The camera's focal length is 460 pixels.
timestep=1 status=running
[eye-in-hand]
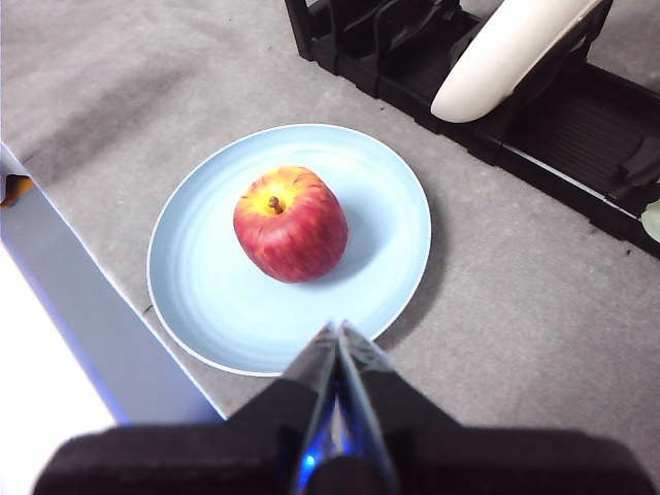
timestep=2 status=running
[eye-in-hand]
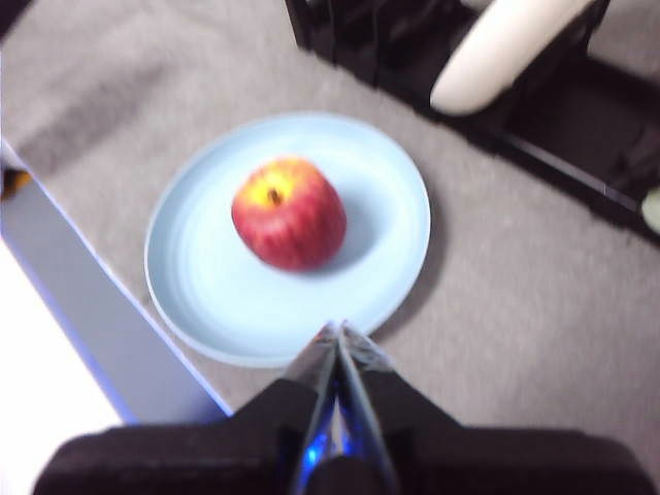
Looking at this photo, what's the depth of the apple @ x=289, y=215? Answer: 0.272 m
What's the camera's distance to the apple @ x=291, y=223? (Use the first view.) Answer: 0.273 m
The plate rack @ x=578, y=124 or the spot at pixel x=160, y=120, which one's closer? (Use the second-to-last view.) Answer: the plate rack @ x=578, y=124
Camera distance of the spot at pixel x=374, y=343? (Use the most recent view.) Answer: 0.295 m
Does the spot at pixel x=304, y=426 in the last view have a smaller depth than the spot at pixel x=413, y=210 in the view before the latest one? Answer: yes
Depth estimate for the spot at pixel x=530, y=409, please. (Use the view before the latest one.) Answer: 0.265 m
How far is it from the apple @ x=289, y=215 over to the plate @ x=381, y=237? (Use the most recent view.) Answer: 0.082 m
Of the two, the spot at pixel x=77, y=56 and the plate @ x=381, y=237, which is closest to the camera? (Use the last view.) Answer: the plate @ x=381, y=237
